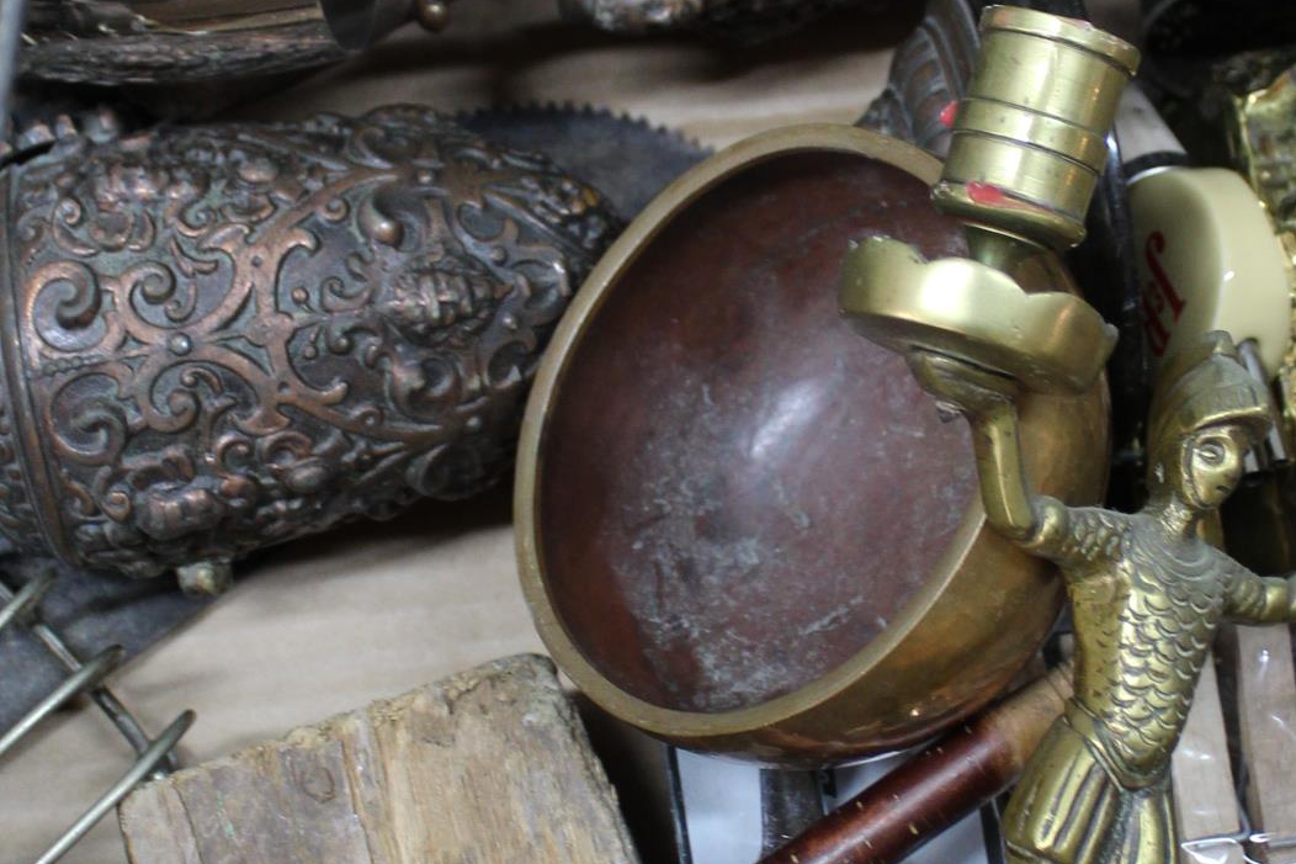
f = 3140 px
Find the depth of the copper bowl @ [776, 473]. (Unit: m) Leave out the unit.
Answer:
0.634
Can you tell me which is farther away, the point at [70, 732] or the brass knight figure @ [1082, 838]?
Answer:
point at [70, 732]
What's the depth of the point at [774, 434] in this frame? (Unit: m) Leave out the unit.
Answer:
0.636
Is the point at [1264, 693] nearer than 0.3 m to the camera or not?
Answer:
no
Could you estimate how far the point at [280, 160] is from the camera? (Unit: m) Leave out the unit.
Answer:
0.603
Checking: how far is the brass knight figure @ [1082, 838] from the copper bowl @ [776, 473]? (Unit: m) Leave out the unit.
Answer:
0.140
